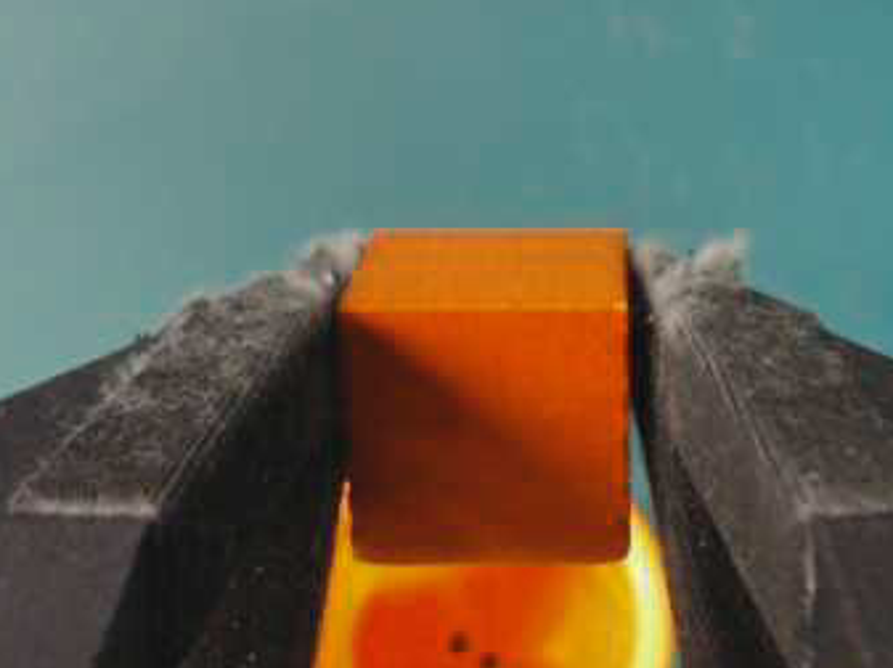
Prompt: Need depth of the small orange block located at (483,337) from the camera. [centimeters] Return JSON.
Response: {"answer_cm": 14}

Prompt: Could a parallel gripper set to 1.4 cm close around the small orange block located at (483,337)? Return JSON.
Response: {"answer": false}

